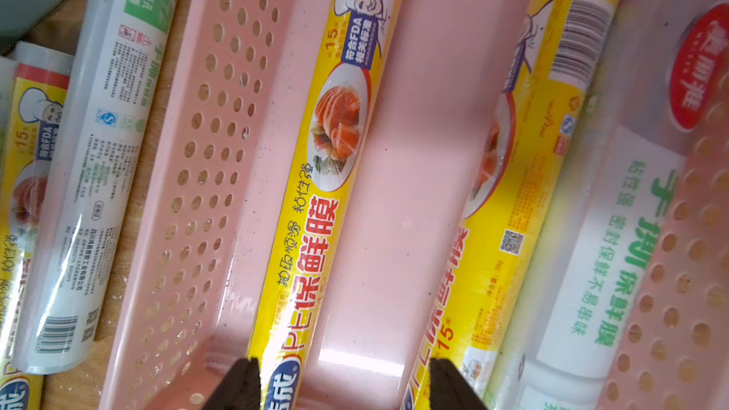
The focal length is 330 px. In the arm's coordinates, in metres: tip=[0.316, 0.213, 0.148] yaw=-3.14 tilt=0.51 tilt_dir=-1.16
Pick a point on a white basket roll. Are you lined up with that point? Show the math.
White basket roll: pixel (632, 220)
Going straight down, the gripper lands at: (396, 273)
Error right in the picture ≈ 0.112 m
Error up in the picture ≈ 0.040 m
Picture right, in the arm's axes = (cos(yaw), sin(yaw)) = (cos(-3.14), sin(-3.14)) = (-1.000, -0.002)
Picture up, in the arm's axes = (-sin(yaw), cos(yaw)) = (0.002, -1.000)
Move = error right * picture right + error up * picture up = 0.112 * (-1.000, -0.002) + 0.040 * (0.002, -1.000) = (-0.112, -0.040) m
New position = tip + move = (0.316, 0.213) + (-0.112, -0.040) = (0.204, 0.173) m
Length of the move = sqrt((-0.112)^2 + (-0.040)^2) = 0.119 m
Lined up (within 0.02 m)? 0.119 >= 0.02, so no
